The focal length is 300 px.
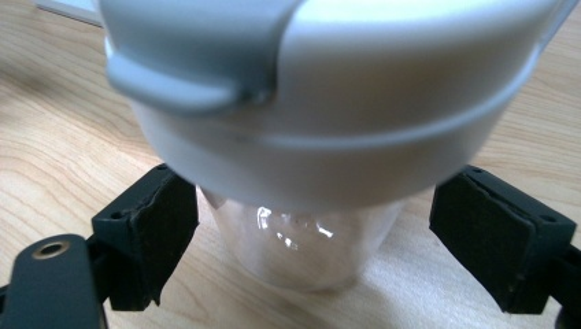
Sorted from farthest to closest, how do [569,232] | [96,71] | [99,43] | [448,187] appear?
[99,43] → [96,71] → [448,187] → [569,232]

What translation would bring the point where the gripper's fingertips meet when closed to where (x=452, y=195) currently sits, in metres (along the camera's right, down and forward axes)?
(0.036, 0.002, -0.031)

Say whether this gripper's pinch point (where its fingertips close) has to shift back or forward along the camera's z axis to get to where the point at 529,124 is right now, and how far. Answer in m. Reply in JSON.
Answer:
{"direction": "forward", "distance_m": 0.068}

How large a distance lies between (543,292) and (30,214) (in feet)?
0.68

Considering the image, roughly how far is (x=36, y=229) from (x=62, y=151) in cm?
5.1

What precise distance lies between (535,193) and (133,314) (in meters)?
0.19

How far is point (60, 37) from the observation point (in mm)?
254

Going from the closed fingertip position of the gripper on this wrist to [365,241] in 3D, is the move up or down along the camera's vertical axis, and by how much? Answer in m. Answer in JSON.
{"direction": "down", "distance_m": 0.027}

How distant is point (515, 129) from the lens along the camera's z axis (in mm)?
178

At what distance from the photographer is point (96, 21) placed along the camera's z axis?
0.845 feet

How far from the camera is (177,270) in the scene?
0.13 meters

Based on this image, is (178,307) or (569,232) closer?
(569,232)

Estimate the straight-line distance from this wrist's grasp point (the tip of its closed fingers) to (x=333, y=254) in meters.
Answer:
0.03

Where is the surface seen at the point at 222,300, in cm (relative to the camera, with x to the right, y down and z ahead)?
(-2.8, 5.7, 12.3)

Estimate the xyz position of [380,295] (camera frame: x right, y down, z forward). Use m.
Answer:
(0.037, 0.055, 0.123)

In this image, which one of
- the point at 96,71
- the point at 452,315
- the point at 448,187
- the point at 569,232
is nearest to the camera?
the point at 569,232

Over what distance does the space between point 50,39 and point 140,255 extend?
0.28 m

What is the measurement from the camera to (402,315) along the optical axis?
11.8 cm

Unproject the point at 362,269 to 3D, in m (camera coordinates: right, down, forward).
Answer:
(0.032, 0.046, 0.130)

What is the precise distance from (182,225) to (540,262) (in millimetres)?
86

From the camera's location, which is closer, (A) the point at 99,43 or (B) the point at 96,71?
(B) the point at 96,71

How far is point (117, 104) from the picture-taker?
0.20m

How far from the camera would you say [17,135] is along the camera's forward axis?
0.18 m

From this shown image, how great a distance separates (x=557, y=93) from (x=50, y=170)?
318 mm

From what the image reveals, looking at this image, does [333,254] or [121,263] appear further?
[333,254]

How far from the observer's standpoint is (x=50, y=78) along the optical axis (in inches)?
8.62

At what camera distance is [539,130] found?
177 mm
